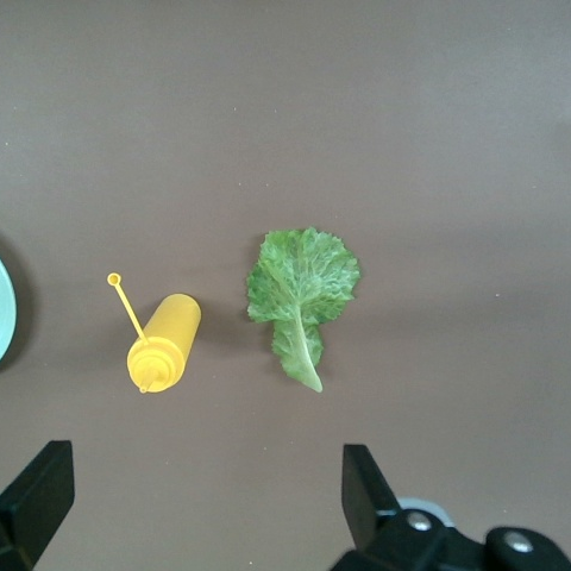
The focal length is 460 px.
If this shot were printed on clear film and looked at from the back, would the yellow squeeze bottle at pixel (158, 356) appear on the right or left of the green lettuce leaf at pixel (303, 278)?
right
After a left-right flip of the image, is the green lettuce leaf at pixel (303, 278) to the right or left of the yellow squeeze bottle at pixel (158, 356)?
left
